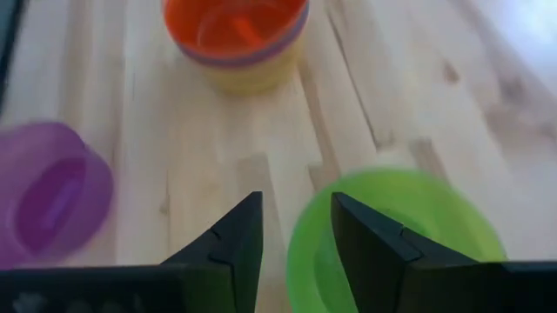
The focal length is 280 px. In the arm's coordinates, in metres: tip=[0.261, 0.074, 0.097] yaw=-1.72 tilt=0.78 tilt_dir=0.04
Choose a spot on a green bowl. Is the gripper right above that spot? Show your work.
Green bowl: pixel (403, 192)
Spot straight below the gripper: (320, 239)
Error right in the image ≈ 0.064 m
Error up in the image ≈ 0.033 m
Image right, in the arm's axes = (cos(yaw), sin(yaw)) = (cos(-1.72), sin(-1.72)) = (-0.149, -0.989)
Image up, in the arm's axes = (-sin(yaw), cos(yaw)) = (0.989, -0.149)
Move = error right * image right + error up * image up = 0.064 * (-0.149, -0.989) + 0.033 * (0.989, -0.149) = (0.023, -0.068) m
Target = tip + move = (0.261, 0.074) + (0.023, -0.068) = (0.284, 0.006) m
Length of the move = sqrt(0.023^2 + (-0.068)^2) = 0.072 m
Lined up (within 0.02 m)? 0.072 >= 0.02, so no
